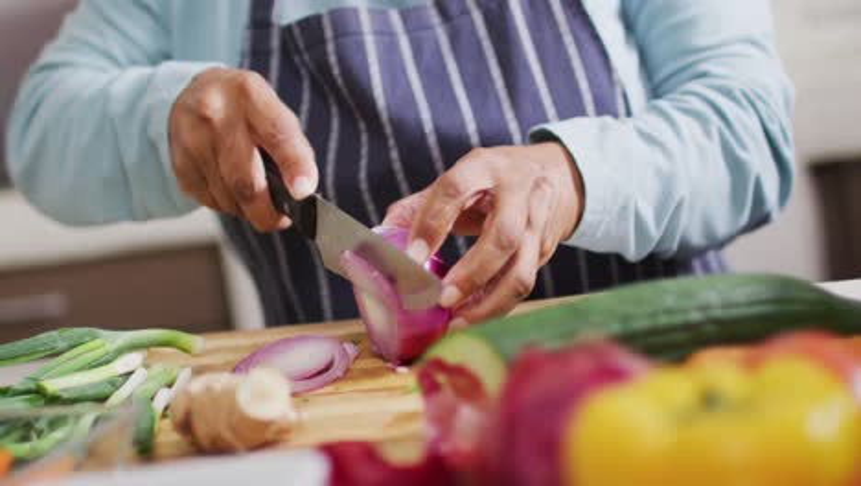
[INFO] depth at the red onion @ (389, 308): 46.3 inches
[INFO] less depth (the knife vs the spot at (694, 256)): The knife
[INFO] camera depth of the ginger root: 39.7 inches
